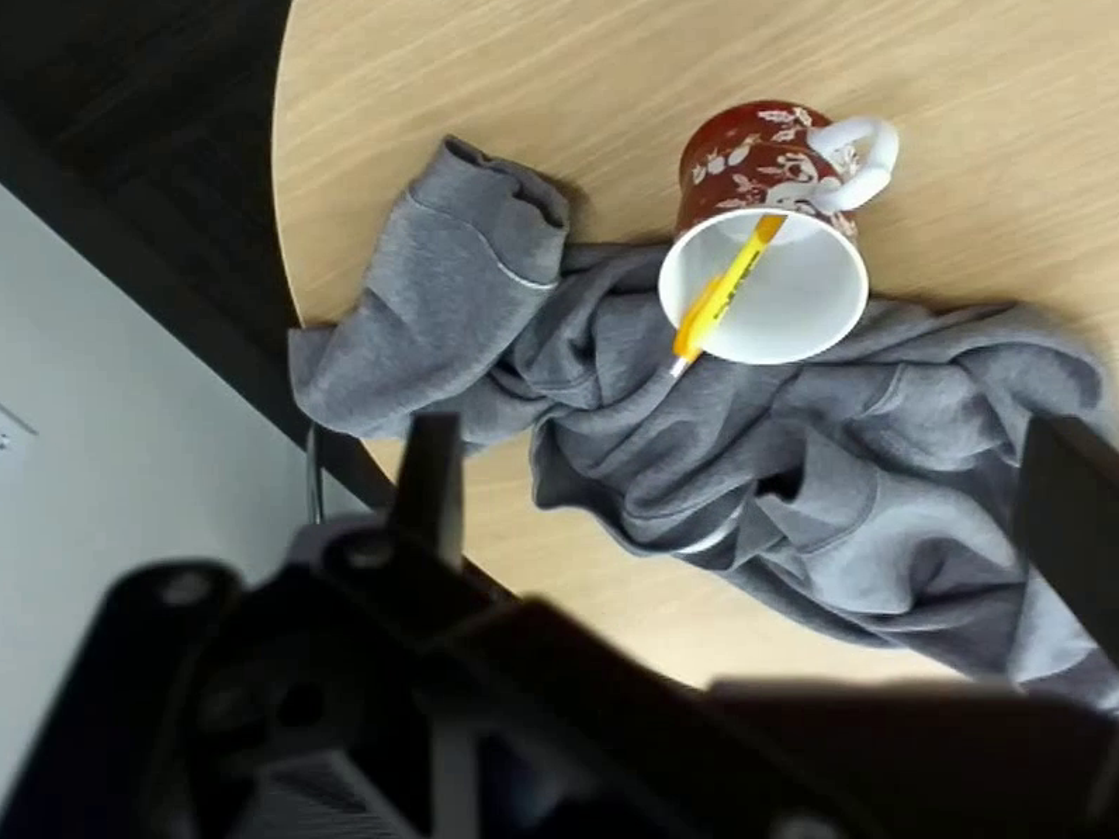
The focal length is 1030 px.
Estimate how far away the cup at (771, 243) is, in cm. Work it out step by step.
Actual size: about 12.4 cm
Edges: (749, 363), (798, 106)
Apparent size = sqrt((798 - 749)^2 + (363 - 106)^2) = 262 px
Distance from the camera = focal length * actual size / apparent size = 1030 * 12.4 / 262 = 48.7 cm
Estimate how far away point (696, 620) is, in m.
0.834
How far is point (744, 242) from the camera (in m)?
0.503
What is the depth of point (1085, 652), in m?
0.602
